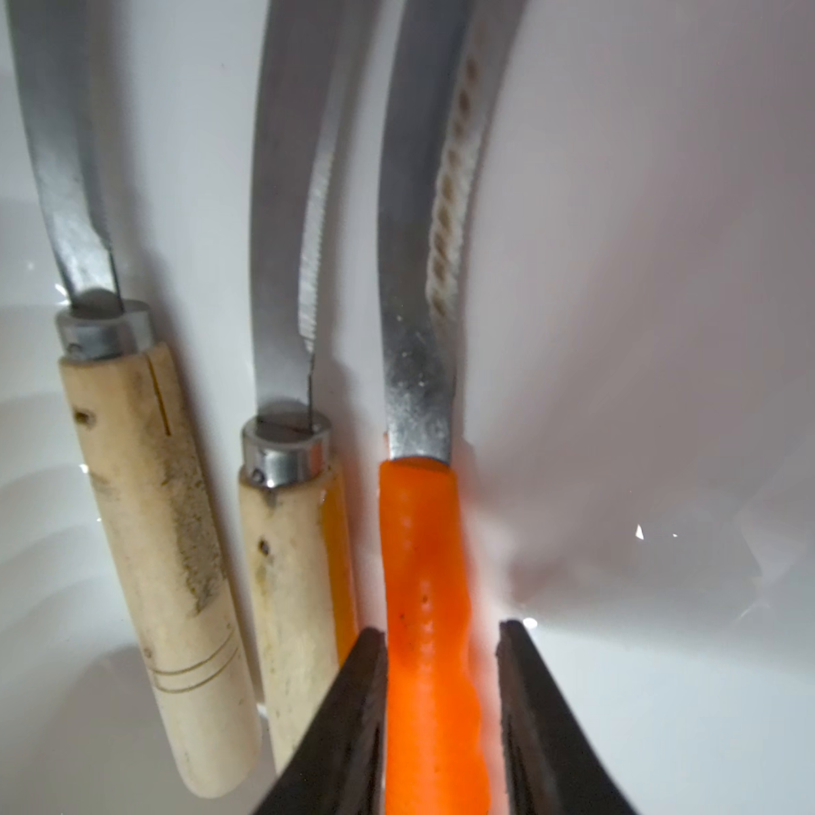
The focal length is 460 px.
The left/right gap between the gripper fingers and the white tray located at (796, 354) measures 52 mm to the right.
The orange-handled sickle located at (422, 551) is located 24 mm from the end effector's fingertips.
